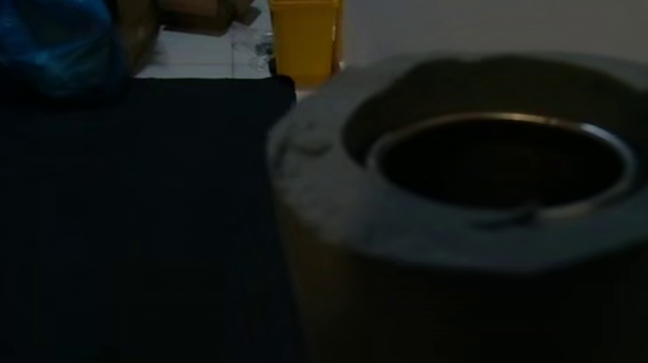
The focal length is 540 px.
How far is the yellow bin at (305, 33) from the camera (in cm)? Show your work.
Actual size ≈ 17.3 cm
Edge pixels: (274, 33), (333, 33)
Apparent size = 333 − 274 = 59 px
Distance = focal length × actual size / apparent size = 540 × 17.3 / 59 = 158.3 cm
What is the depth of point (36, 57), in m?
1.353
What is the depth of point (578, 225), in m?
0.098
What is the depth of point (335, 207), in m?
0.104
